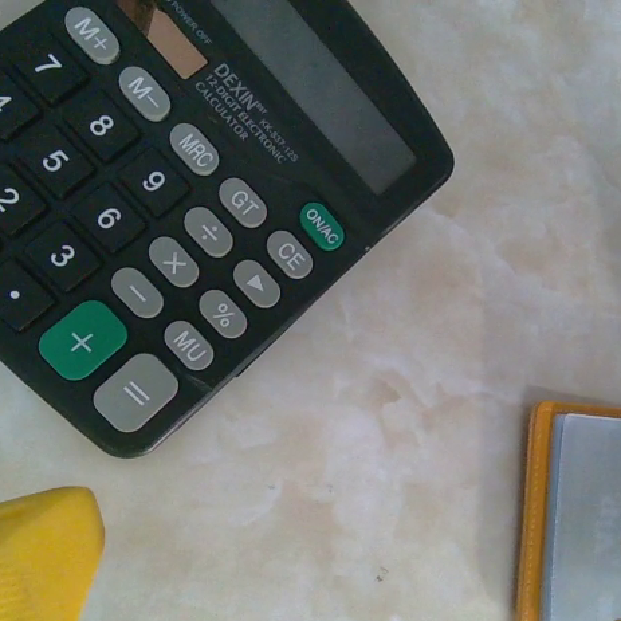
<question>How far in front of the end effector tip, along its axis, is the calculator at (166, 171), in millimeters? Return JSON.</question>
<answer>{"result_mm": 93}</answer>
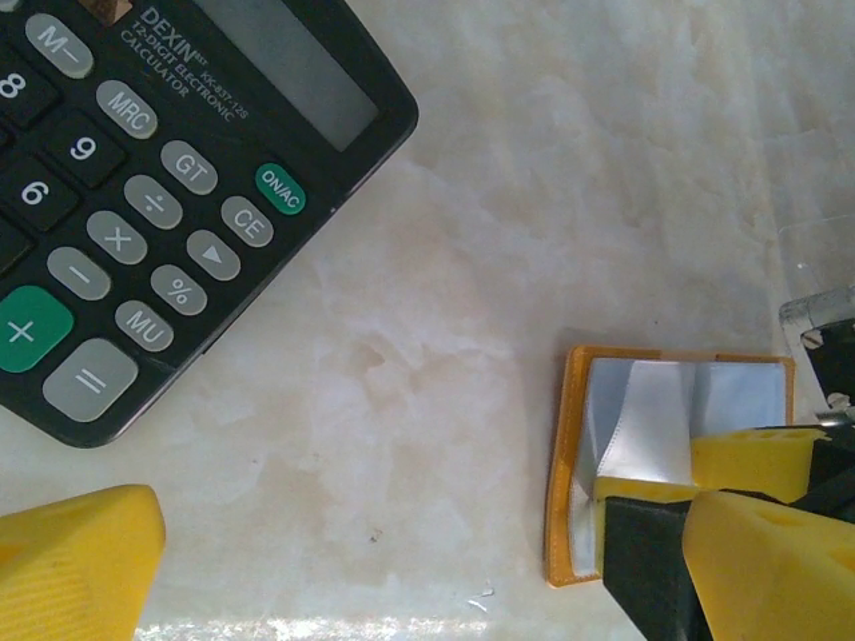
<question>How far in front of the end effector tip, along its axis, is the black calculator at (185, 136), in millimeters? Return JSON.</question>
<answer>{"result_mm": 87}</answer>
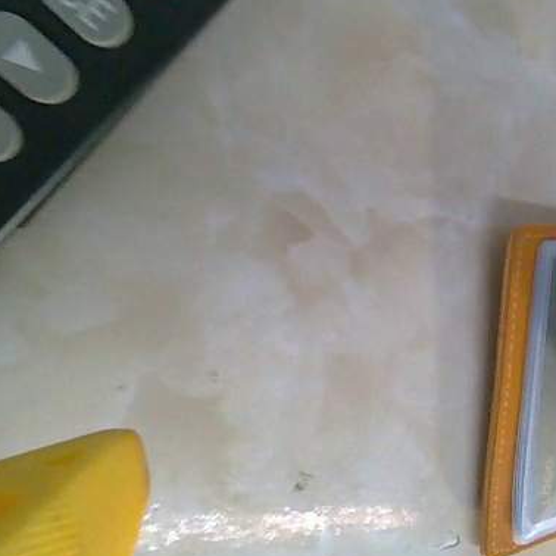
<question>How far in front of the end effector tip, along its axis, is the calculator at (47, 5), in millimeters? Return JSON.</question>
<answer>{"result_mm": 36}</answer>
